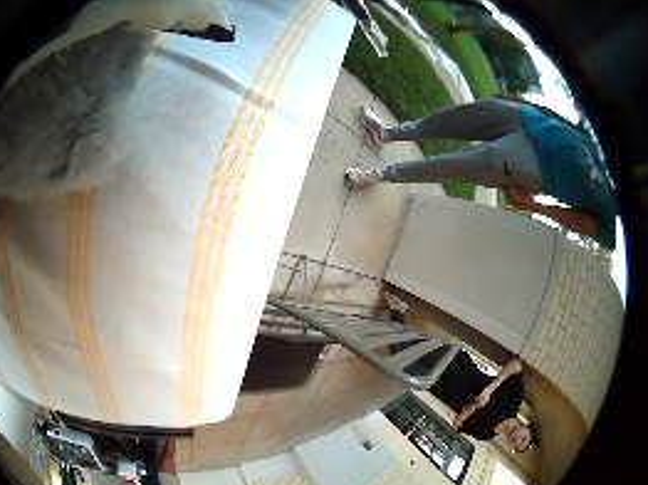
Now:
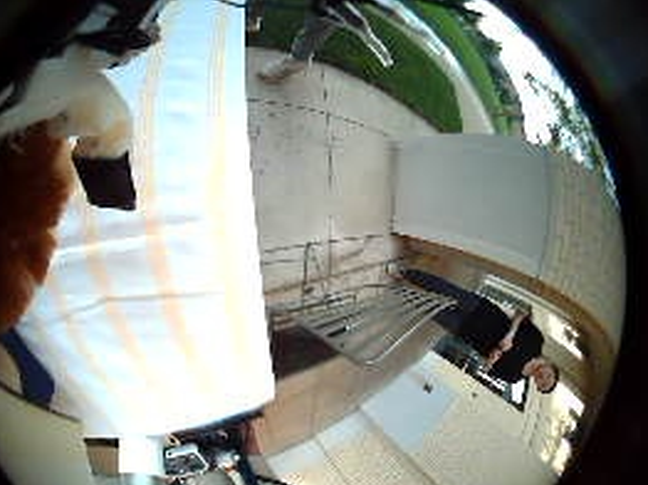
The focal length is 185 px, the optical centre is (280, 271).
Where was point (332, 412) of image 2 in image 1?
[264, 444]
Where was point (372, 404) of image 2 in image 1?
[307, 447]
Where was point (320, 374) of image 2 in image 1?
[263, 403]
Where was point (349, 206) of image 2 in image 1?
[352, 235]
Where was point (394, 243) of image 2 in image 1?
[380, 291]
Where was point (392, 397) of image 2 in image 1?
[329, 445]
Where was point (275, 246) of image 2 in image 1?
hidden
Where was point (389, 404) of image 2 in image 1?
[325, 452]
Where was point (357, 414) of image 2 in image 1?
[289, 454]
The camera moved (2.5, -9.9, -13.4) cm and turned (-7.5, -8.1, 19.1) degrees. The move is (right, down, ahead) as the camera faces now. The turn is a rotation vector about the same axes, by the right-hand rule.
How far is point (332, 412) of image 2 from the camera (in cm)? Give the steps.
Same point in image 1: (264, 444)
Lens distortion: too large to triangulate
Depth ≈ 200.3 cm
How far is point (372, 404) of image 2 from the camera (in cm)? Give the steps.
Same point in image 1: (307, 447)
Lens distortion: too large to triangulate
Depth ≈ 247.4 cm
